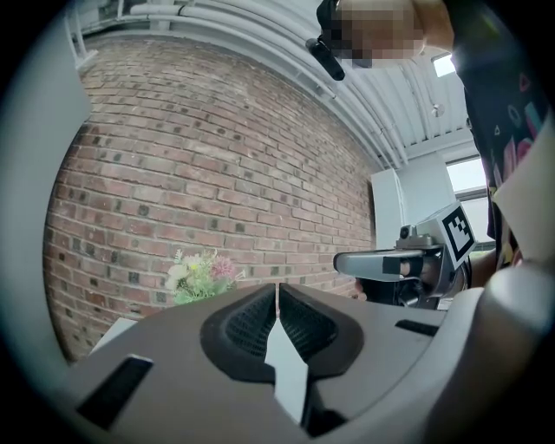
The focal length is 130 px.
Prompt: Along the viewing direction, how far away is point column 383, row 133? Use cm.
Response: Along the camera's viewing axis, point column 383, row 133 is 136.6 cm out.

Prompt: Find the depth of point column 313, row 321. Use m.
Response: In camera coordinates, point column 313, row 321 has a depth of 0.062 m.

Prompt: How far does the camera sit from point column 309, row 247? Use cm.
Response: From the lens, point column 309, row 247 is about 73.9 cm away.

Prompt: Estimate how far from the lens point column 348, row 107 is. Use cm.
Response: The z-distance from the camera to point column 348, row 107 is 113.7 cm.

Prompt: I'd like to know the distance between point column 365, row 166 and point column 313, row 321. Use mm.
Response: The straight-line distance between point column 365, row 166 and point column 313, row 321 is 1938 mm.

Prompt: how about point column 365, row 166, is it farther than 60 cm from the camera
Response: yes

